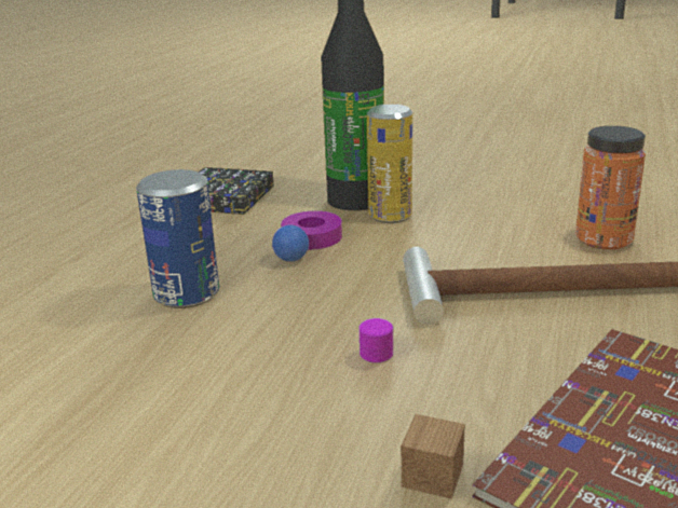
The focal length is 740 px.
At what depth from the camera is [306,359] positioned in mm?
629

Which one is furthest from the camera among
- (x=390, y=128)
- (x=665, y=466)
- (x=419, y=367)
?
(x=390, y=128)

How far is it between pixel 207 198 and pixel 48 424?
244mm

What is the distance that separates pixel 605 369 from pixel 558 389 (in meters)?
0.050

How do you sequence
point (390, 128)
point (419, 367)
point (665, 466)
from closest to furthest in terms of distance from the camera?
point (665, 466) < point (419, 367) < point (390, 128)

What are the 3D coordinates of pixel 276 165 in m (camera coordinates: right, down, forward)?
(-0.093, -0.132, 1.101)

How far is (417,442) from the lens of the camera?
1.565ft

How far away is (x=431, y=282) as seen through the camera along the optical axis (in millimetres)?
695

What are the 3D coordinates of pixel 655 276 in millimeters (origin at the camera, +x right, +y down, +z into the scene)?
(301, 21, 704)

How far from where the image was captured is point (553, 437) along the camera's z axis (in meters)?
0.513

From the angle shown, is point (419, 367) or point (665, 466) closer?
point (665, 466)

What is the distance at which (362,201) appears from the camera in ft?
3.025

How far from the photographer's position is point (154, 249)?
69.1cm

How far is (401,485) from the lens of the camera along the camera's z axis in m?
0.489

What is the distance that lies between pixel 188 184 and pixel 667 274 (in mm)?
458

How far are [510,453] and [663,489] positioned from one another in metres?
0.095

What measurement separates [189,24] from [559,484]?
2355 mm

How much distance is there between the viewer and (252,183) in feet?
3.159

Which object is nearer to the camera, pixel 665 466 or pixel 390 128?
pixel 665 466

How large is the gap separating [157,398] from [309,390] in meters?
0.120

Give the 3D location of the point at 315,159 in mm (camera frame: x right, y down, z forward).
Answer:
(-35, -145, 1123)

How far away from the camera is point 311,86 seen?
5.166ft
